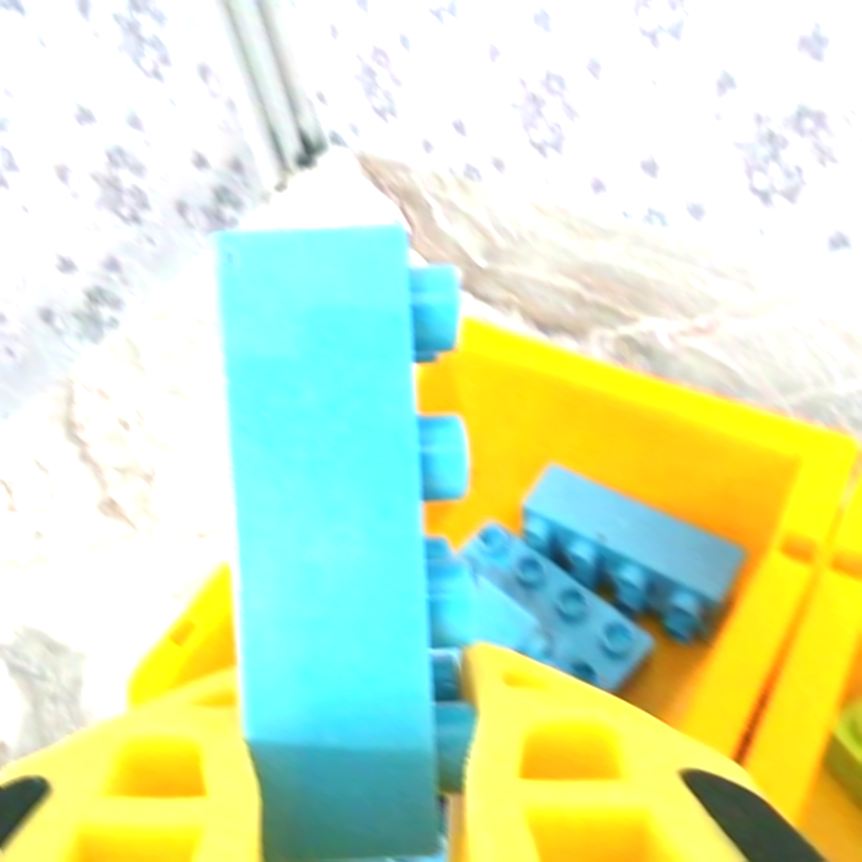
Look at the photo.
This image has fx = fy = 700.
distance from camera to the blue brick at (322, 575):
3 inches
